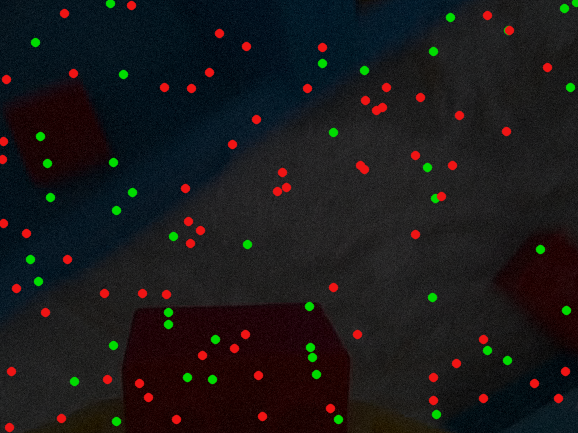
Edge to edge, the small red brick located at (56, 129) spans 32 mm.
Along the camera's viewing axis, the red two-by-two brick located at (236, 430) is 77 mm out.
